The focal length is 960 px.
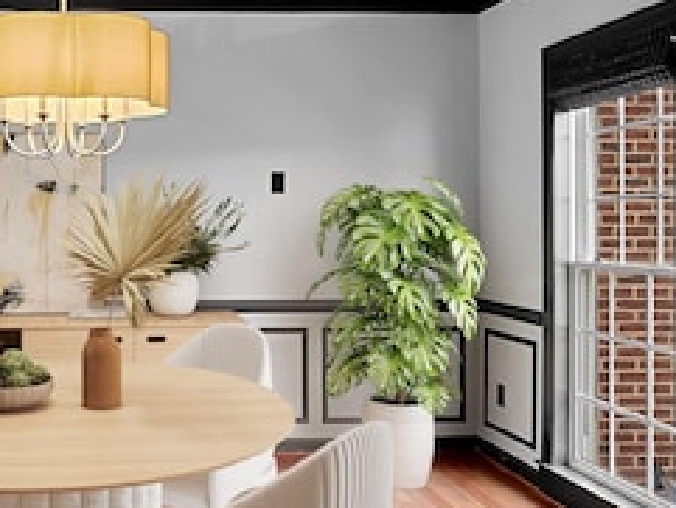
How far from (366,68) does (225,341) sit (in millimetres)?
2240

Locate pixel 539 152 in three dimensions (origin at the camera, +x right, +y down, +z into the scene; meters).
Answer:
(0.88, -0.46, 4.67)

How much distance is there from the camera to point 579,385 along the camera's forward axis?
4.54 metres

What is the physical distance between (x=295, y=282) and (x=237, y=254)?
0.34 meters

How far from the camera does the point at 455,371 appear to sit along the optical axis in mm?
5344

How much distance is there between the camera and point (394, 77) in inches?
205

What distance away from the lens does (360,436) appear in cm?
182

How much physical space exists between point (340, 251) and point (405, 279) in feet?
1.95

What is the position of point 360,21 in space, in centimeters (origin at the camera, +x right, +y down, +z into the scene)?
(10, -122, 516)

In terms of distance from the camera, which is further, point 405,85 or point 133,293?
point 405,85

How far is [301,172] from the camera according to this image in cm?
512

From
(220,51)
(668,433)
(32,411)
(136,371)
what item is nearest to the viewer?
(32,411)

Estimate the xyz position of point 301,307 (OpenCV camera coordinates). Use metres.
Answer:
(-0.21, 0.28, 5.14)

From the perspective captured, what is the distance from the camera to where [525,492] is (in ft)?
15.4

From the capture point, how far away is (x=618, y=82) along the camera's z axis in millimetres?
4007

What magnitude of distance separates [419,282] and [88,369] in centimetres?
254

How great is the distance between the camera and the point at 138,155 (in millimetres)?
4914

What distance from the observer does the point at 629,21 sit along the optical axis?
12.9 feet

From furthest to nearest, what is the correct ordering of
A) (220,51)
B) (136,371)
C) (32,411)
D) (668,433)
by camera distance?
(220,51) → (668,433) → (136,371) → (32,411)

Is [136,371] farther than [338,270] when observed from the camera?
No

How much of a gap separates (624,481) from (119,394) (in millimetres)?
2602

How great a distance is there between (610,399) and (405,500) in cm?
96

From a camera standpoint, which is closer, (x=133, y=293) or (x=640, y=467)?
(x=133, y=293)
